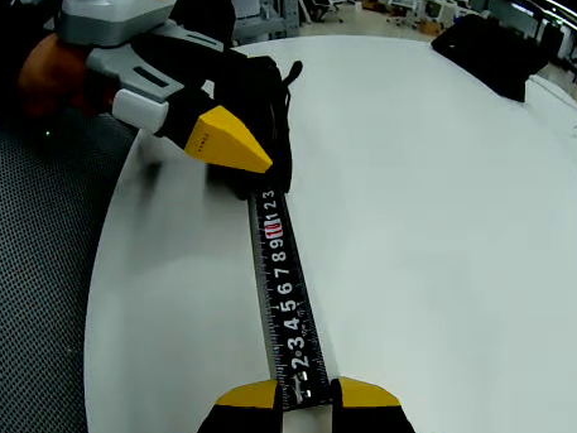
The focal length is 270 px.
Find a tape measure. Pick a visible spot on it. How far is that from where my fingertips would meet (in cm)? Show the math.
Where the fingertips would meet: pixel (315, 370), depth ≈ 12.5 cm
Tape measure: pixel (293, 340), depth ≈ 11.6 cm
Ahead = object depth - fingertip depth = 11.6 - 12.5 = -0.9 cm
Right of the fingertips ≈ -1.0 cm
Down from the fingertips ≈ -2.0 cm
Distance = √(ahead² + right² + down²) = √((-0.9)² + (-1.0)² + (-2.0)²) = 2.4 cm
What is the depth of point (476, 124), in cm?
23.5
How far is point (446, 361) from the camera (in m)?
0.127
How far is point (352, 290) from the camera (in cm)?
15.0
